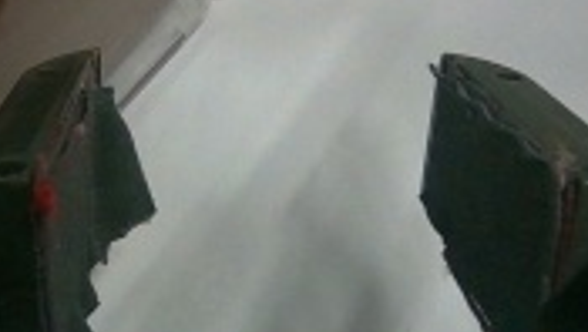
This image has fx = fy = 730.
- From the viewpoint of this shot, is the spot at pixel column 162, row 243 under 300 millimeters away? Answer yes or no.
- Yes.
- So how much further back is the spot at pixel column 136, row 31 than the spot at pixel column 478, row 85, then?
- 44 millimeters.
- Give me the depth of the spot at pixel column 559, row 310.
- 78 millimeters.
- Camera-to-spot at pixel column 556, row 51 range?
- 163 millimeters.
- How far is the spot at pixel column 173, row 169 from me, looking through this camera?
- 134 millimeters.
